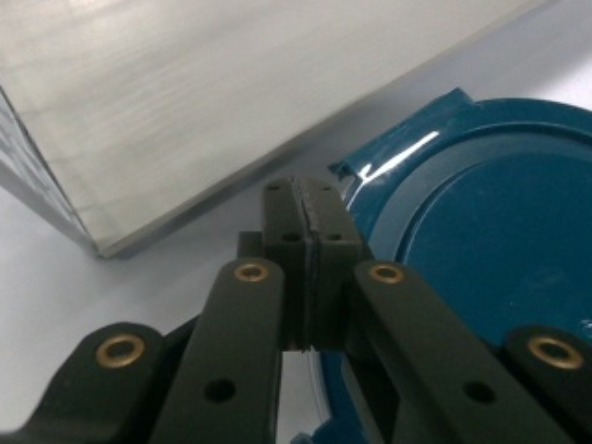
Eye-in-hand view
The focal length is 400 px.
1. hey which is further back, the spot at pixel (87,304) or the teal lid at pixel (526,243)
spot at pixel (87,304)
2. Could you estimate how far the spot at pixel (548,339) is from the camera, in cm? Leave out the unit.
6.5
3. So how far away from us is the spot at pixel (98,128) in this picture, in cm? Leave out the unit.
15.9
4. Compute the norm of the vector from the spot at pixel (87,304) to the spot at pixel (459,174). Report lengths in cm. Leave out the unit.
14.1
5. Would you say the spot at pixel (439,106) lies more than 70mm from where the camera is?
Yes.
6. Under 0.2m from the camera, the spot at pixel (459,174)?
Yes.
